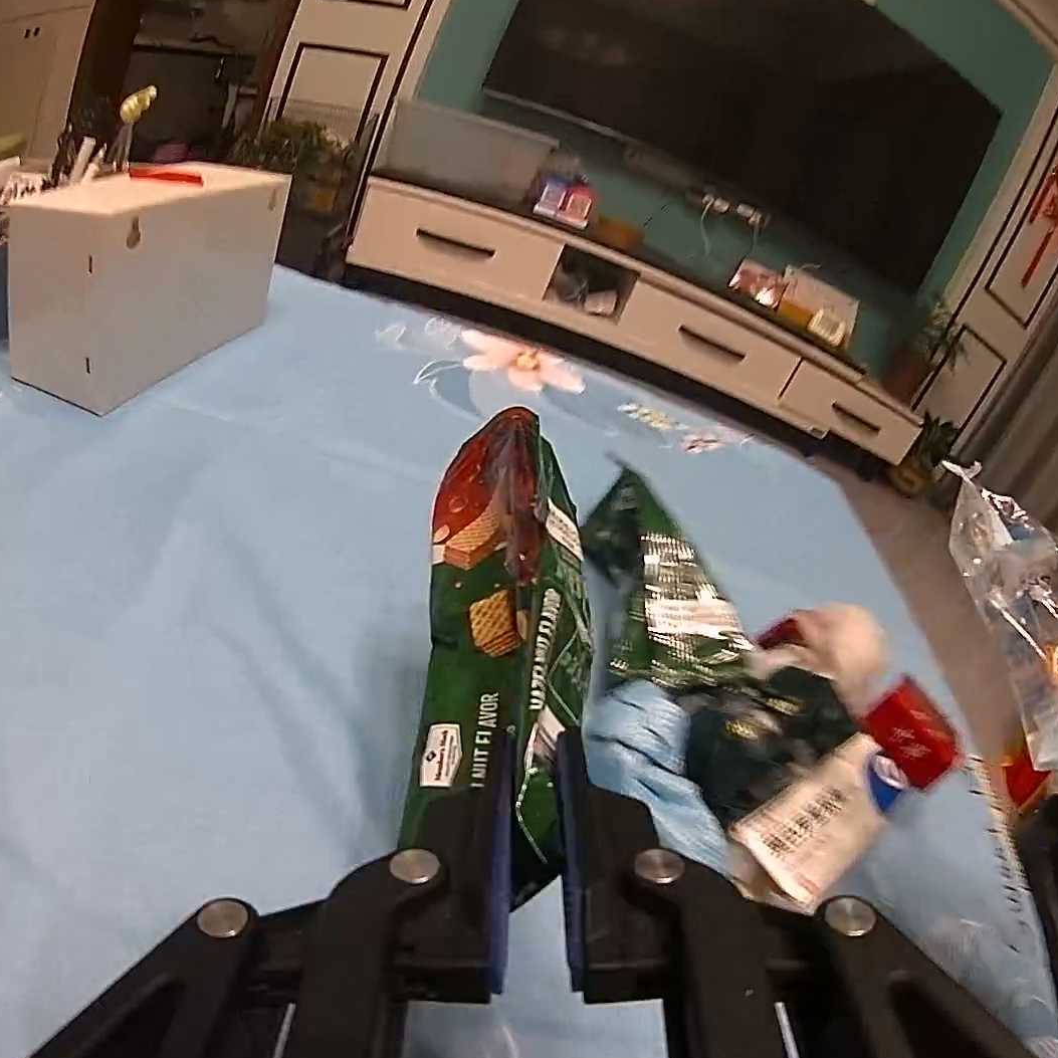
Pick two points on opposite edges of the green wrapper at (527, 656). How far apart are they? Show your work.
Real span ≈ 3.5 cm
Edge pixels: (431, 647), (590, 663)
Span in the image = √((590 − 431)² + (663 − 647)²) = 160 px
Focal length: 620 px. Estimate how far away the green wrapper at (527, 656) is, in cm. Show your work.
Depth = focal length × real span / span in the image = 620 × 3.5 / 160 = 13.6 cm
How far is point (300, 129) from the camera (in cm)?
138.8
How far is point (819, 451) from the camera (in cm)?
206.8
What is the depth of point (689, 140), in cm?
153.3
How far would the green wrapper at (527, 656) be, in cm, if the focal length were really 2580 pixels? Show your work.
Depth = focal length × real span / span in the image = 2580 × 3.5 / 160 = 56.4 cm
